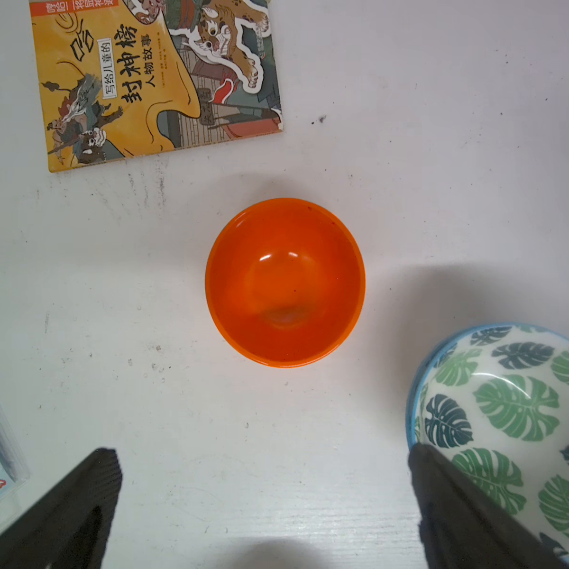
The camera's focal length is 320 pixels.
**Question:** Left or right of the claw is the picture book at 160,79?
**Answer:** left

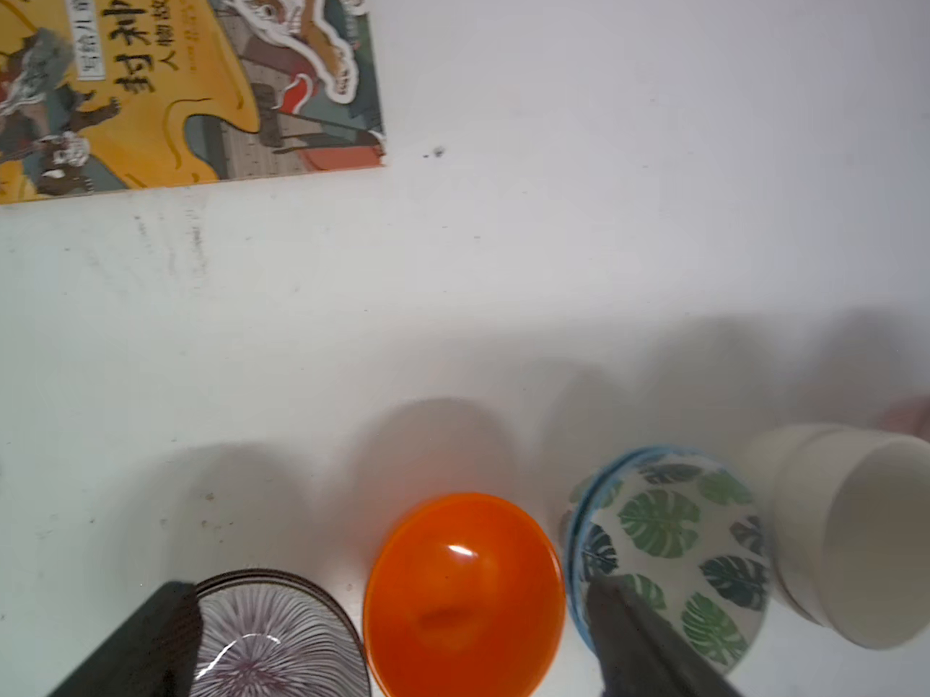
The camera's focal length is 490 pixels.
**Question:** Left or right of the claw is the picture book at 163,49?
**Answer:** left

